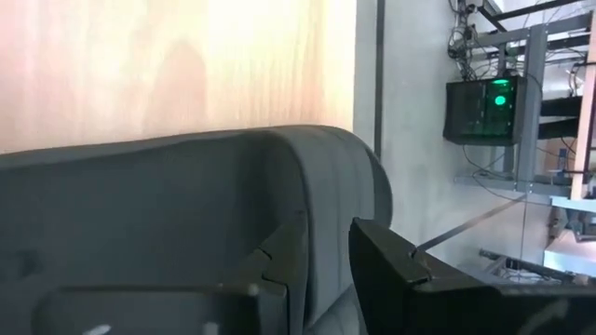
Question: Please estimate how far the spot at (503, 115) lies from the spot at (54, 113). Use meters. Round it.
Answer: 2.69 m

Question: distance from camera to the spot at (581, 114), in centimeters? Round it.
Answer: 202 cm

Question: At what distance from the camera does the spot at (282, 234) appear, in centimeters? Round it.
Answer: 8 cm

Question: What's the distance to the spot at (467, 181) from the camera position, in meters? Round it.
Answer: 2.77 m

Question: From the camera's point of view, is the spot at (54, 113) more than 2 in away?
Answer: yes

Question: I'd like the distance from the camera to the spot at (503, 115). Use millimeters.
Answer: 2231 mm

